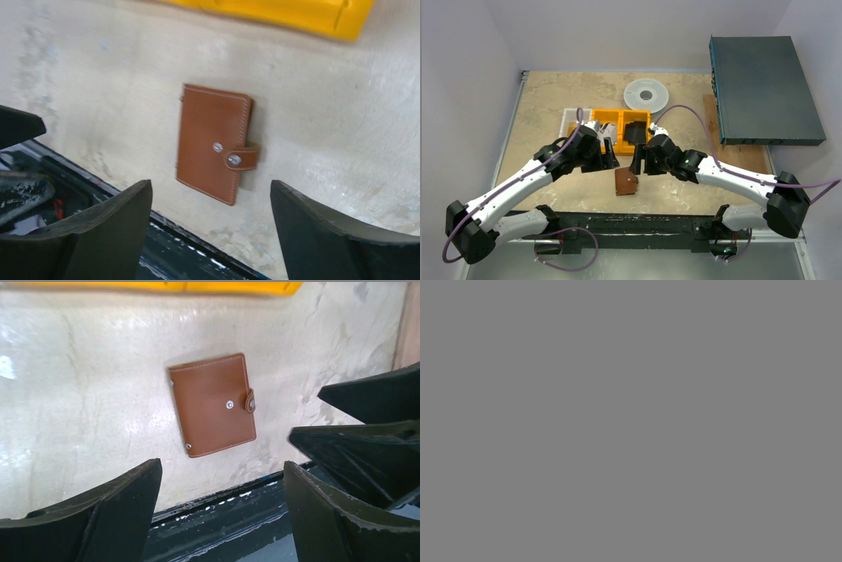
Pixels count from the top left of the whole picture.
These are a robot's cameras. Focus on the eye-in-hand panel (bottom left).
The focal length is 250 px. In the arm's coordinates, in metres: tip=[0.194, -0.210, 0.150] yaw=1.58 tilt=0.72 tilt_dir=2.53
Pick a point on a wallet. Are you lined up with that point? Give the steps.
Wallet: pixel (214, 410)
Spot straight below the gripper: (165, 414)
Gap right in the image ≈ 0.050 m
Gap up in the image ≈ 0.004 m
Image right, in the arm's axes = (cos(yaw), sin(yaw)) = (cos(1.58), sin(1.58)) = (-0.009, 1.000)
Image up, in the arm's axes = (-sin(yaw), cos(yaw)) = (-1.000, -0.009)
Move = gap right × image right + gap up × image up = 0.050 × (-0.009, 1.000) + 0.004 × (-1.000, -0.009) = (-0.004, 0.050) m
New position = tip + move = (0.194, -0.210) + (-0.004, 0.050) = (0.190, -0.160) m
Length of the move = √((-0.004)² + 0.050²) = 0.050 m
Lined up (within 0.02 m)? 0.050 ≥ 0.02, so no
